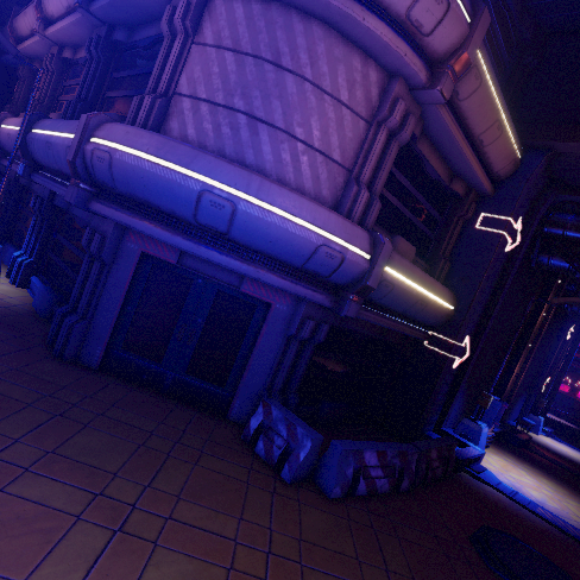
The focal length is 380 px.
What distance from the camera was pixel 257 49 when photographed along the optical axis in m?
7.13

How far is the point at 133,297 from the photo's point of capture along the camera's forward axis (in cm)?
799

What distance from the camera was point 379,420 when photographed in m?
11.4

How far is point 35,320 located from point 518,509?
1289cm

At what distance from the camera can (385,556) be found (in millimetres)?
5381

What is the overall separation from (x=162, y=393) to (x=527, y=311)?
39.1ft

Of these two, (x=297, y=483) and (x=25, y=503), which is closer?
(x=25, y=503)

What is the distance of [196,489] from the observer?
17.6ft

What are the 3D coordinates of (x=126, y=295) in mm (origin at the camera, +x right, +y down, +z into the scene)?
(-3316, 134, 7971)

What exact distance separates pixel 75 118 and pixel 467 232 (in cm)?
1164

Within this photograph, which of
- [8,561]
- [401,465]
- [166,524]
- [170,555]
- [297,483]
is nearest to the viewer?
[8,561]

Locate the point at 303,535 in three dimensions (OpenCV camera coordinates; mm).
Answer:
(200, 3493, 5204)

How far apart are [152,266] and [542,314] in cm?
1730

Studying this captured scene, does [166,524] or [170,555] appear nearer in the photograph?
[170,555]

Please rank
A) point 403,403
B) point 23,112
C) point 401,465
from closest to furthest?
point 401,465, point 403,403, point 23,112

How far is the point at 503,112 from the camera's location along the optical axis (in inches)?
365

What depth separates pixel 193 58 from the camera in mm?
7611

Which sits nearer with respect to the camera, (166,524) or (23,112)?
(166,524)

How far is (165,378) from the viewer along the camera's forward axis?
26.4ft

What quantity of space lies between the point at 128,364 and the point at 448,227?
9.35 metres

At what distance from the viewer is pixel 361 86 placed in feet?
24.5

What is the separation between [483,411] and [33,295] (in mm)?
15194

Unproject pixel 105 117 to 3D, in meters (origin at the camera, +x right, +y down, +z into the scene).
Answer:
(-3.38, -3.16, 7.41)
